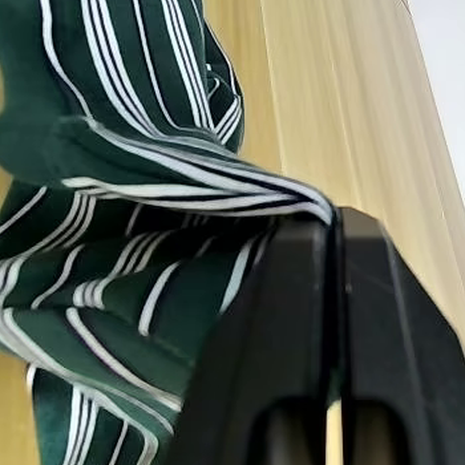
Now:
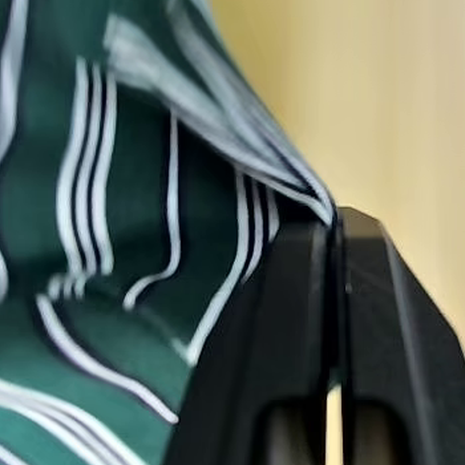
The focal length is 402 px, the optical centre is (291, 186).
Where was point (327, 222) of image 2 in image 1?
on the gripper
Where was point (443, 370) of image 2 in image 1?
on the gripper
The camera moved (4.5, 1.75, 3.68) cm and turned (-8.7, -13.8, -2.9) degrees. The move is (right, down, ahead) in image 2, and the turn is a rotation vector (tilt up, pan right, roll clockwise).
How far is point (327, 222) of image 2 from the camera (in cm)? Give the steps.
In image 1: it moves with the camera, so can't triangulate
Depth by eye ≈ 8.5 cm
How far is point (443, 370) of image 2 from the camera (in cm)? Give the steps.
In image 1: it moves with the camera, so can't triangulate
Depth by eye ≈ 5.7 cm
